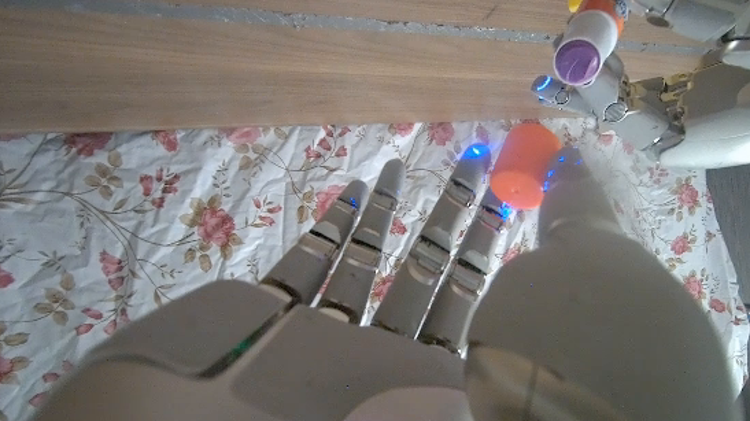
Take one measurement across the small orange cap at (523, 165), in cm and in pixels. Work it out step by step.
True span ~ 3.5 cm
Opposite edges: (510, 205), (539, 122)
Apparent span = sqrt((539 - 510)**2 + (205 - 122)**2) = 88 px
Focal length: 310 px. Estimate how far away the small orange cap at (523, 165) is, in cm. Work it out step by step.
Distance from the camera = focal length * true span / apparent span = 310 * 3.5 / 88 = 12.3 cm
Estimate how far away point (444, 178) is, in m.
0.631
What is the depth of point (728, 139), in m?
0.198
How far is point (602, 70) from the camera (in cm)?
18.8
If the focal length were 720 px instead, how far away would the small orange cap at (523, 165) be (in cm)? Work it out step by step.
Distance from the camera = focal length * true span / apparent span = 720 * 3.5 / 88 = 28.6 cm
